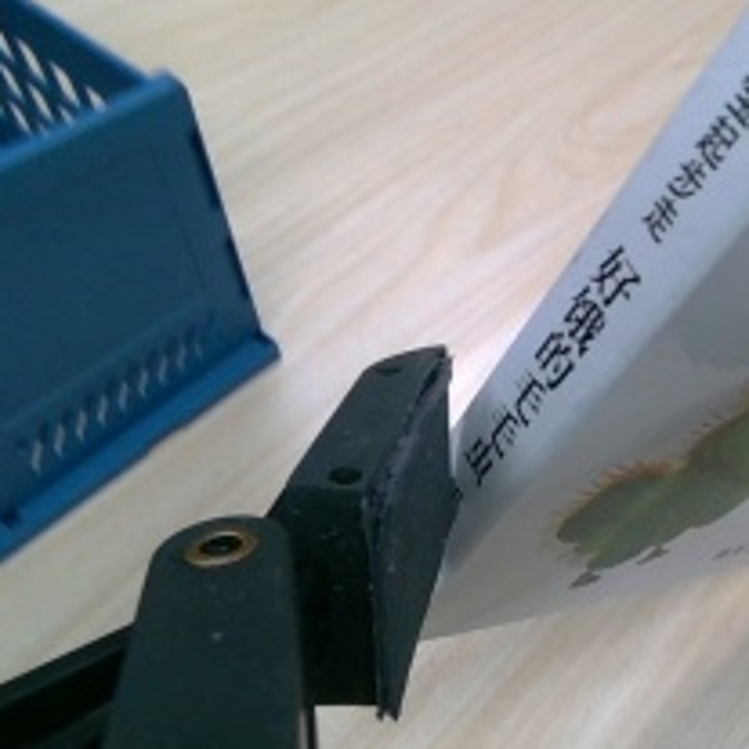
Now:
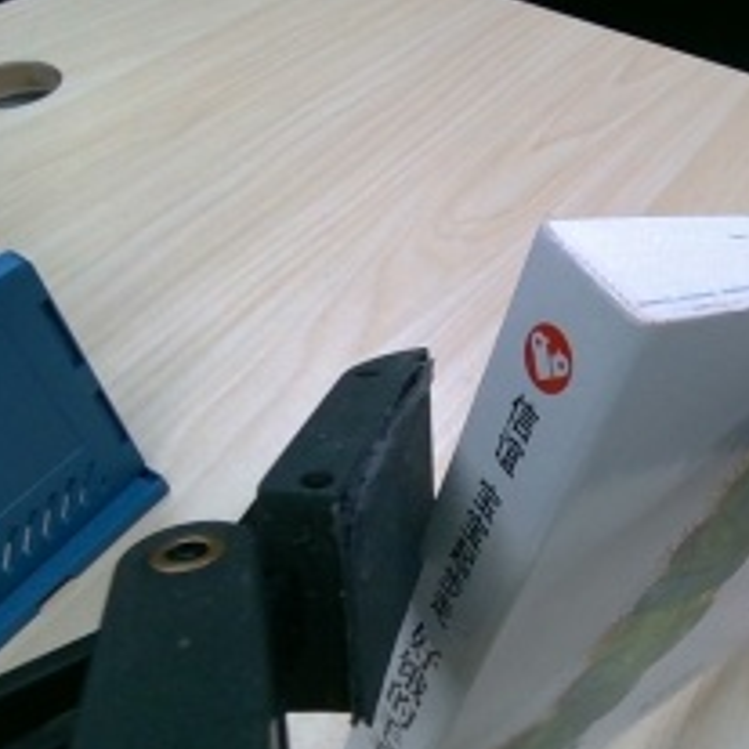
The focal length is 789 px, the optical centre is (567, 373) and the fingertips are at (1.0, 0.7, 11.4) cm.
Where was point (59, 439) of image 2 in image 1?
[186, 282]
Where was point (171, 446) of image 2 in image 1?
[286, 315]
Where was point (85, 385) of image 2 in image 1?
[217, 230]
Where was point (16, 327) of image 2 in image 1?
[160, 154]
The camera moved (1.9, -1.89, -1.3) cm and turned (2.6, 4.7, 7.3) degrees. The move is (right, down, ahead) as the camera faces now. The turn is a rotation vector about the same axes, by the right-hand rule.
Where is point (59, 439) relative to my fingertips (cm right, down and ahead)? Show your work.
Same point in image 1: (186, 282)
Lens distortion: small
Without the rotation = (186, 282) rotated by (-2.6, -4.7, -7.3) degrees = (97, 370)
Disparity in y = 370 - 439 = -69 px
Pixels from centre = 370 - 373 = -3 px
Depth = (focal length * move down - pixels from centre * move ahead) / disparity = (789 * (-1.89) - (-3) * (-1.3)) / (-69) = (-1491.21 - 3.9) / (-69) = -1495.11 / (-69) = 21.7 cm
Right of the camera ~ -14.2 cm
Down from the camera ~ 1.8 cm
Offset = (right, down, depth) - fingertips = (-14.2, 1.8, 21.7) - (1.0, 0.7, 11.4) = (-15.2, 1.1, 10.3) cm
Would the fingertips close on that exact spot? no
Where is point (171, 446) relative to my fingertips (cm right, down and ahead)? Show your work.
Same point in image 1: (286, 315)
Lens distortion: small
Without the rotation = (286, 315) rotated by (-2.6, -4.7, -7.3) degrees = (208, 391)
Disparity in y = 391 - 446 = -55 px
Pixels from centre = 391 - 373 = 18 px
Depth = (focal length * move down - pixels from centre * move ahead) / disparity = (789 * (-1.89) - 18 * (-1.3)) / (-55) = (-1491.21 - (-23.4)) / (-55) = -1467.81 / (-55) = 26.7 cm
Right of the camera = (x - centre x) * depth / focal length = (171 - 567) * 26.7 / 789 = -13.4 cm
Down from the camera = (y - centre y) * depth / focal length = (446 - 373) * 26.7 / 789 = 2.5 cm
Offset = (right, down, depth) - fingertips = (-13.4, 2.5, 26.7) - (1.0, 0.7, 11.4) = (-14.4, 1.8, 15.3) cm
Would the fingertips close on that exact spot? no
